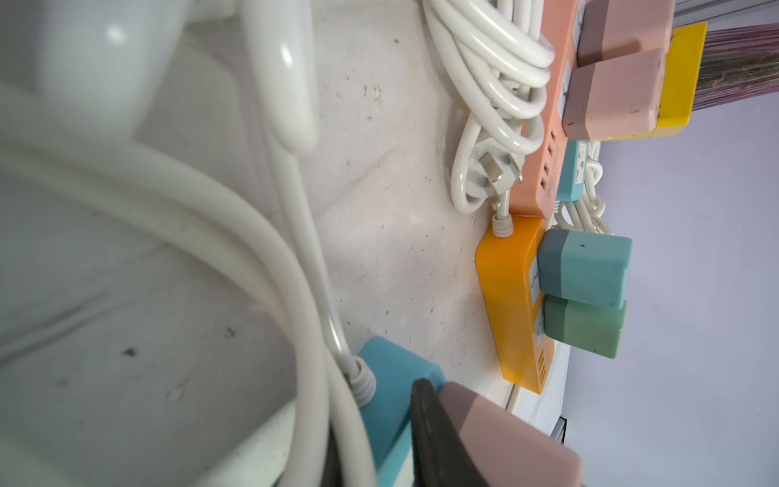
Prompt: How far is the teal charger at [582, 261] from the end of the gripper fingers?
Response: 148 mm

